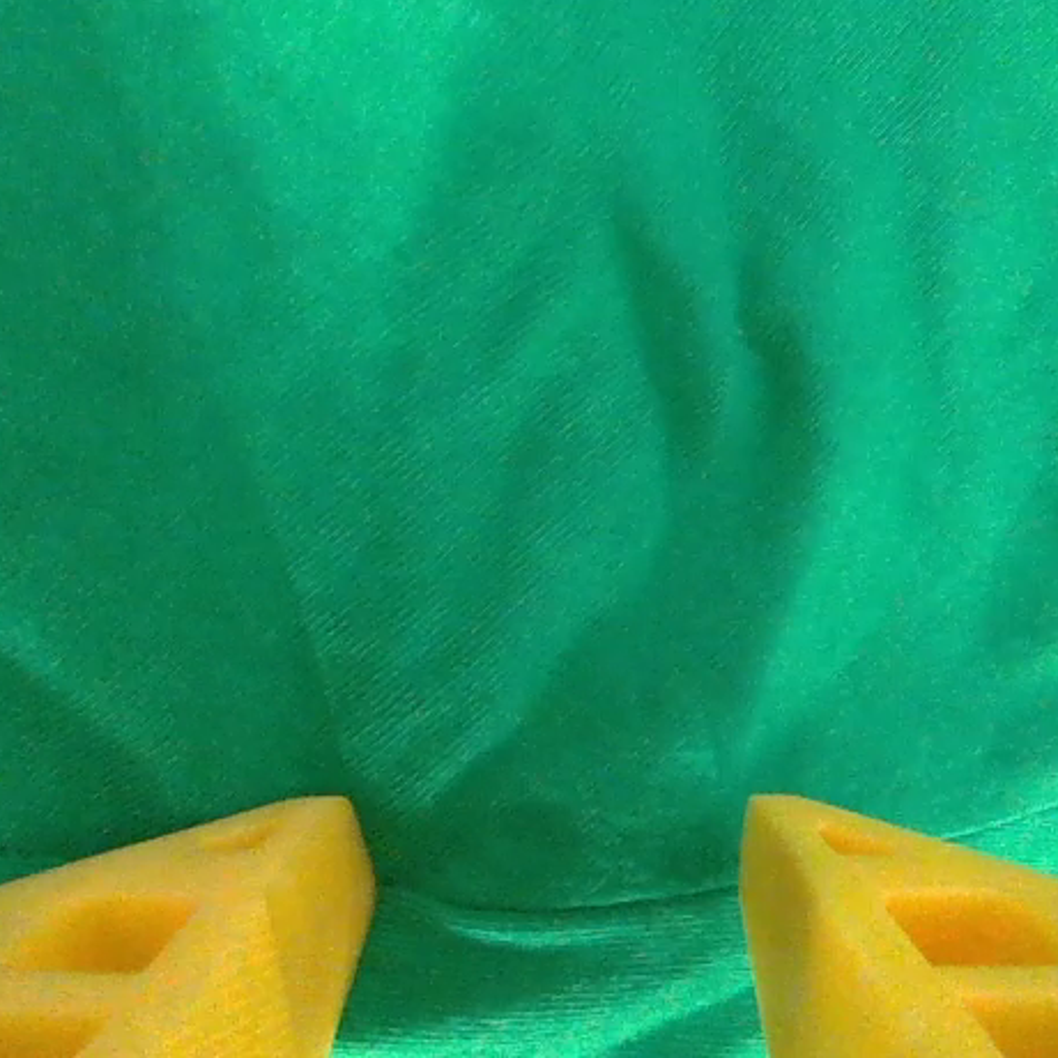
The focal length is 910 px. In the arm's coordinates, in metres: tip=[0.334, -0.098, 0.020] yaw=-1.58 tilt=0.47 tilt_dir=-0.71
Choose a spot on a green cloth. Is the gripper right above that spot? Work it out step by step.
Green cloth: pixel (546, 408)
Where the gripper would land: (541, 847)
Offset right in the image ≈ -0.001 m
Offset up in the image ≈ 0.045 m
Image right, in the arm's axes = (cos(yaw), sin(yaw)) = (cos(-1.58), sin(-1.58)) = (-0.009, -1.000)
Image up, in the arm's axes = (-sin(yaw), cos(yaw)) = (1.000, -0.009)
Move = offset right × image right + offset up × image up = -0.001 × (-0.009, -1.000) + 0.045 × (1.000, -0.009) = (0.045, 0.001) m
New position = tip + move = (0.334, -0.098) + (0.045, 0.001) = (0.379, -0.097) m
Length of the move = √(0.045² + 0.001²) = 0.045 m
Lined up (within 0.02 m)? 0.045 ≥ 0.02, so no
